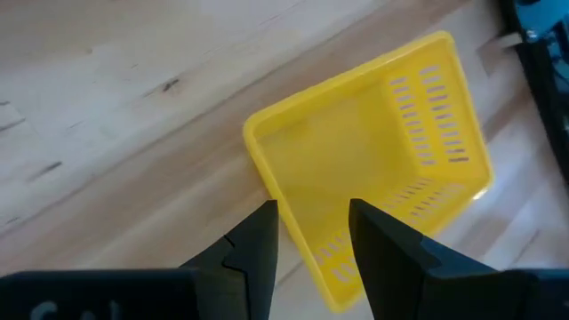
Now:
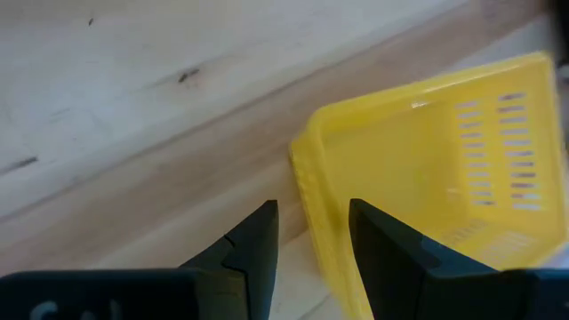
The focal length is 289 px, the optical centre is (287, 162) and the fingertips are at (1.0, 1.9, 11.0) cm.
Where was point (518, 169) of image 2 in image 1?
[447, 129]
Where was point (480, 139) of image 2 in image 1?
[414, 108]
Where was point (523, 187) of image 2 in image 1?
[452, 144]
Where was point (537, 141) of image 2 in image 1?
[455, 104]
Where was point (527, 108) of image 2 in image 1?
[442, 77]
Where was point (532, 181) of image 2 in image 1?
[458, 139]
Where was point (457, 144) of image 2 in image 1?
[397, 115]
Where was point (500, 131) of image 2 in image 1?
[427, 99]
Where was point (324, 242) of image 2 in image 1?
[290, 216]
